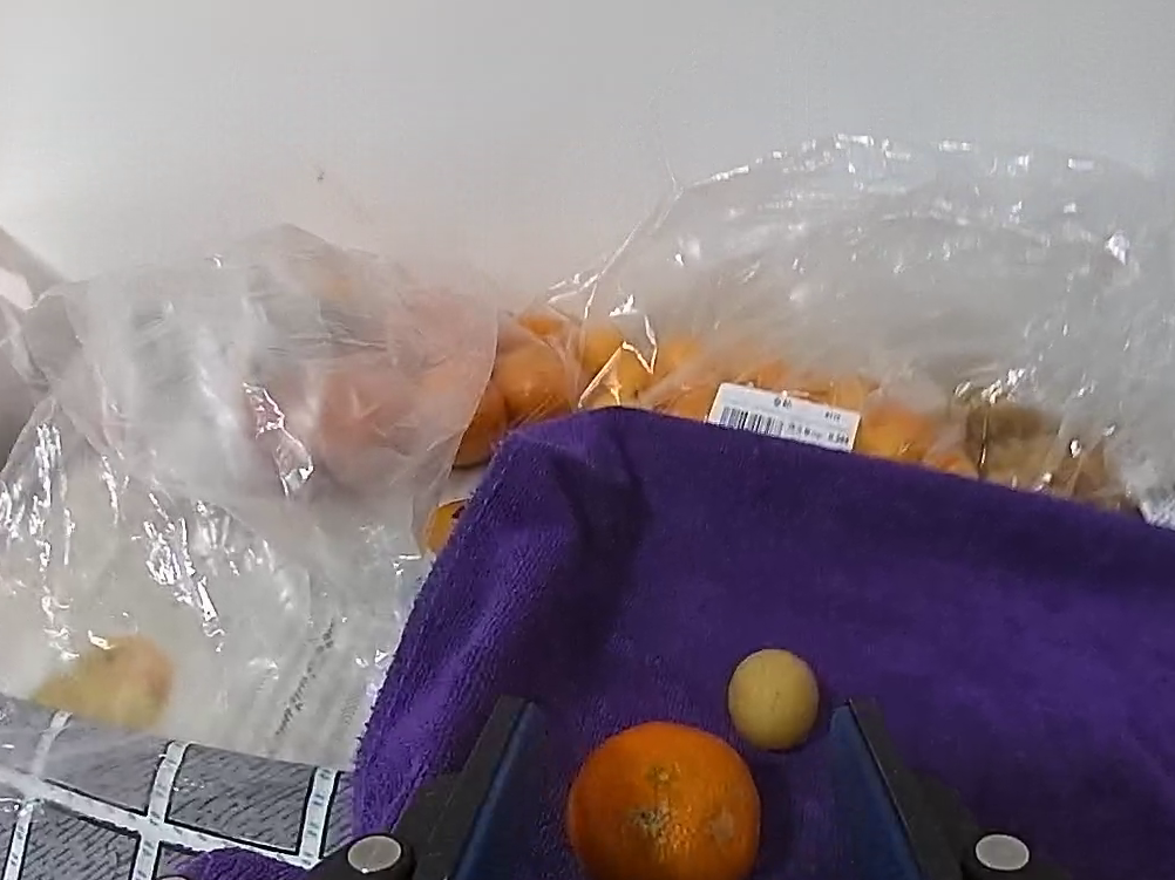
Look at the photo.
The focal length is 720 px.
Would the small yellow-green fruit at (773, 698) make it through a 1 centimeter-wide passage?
No

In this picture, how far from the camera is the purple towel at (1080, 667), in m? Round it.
0.22 meters

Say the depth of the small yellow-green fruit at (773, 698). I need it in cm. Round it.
17 centimeters

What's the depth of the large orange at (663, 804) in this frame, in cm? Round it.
13 centimeters

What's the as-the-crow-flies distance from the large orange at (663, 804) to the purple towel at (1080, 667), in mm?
163 millimeters

